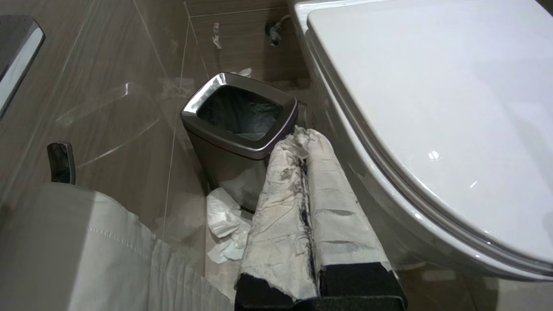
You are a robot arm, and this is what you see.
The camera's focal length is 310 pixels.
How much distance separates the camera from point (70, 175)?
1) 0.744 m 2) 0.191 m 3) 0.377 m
2)
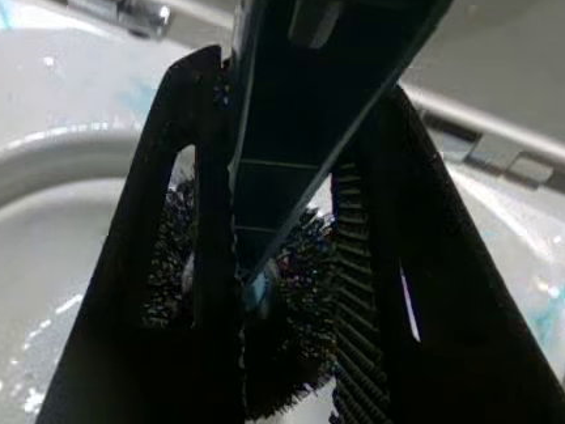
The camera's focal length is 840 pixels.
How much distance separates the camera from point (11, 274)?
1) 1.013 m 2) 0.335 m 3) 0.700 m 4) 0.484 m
4)
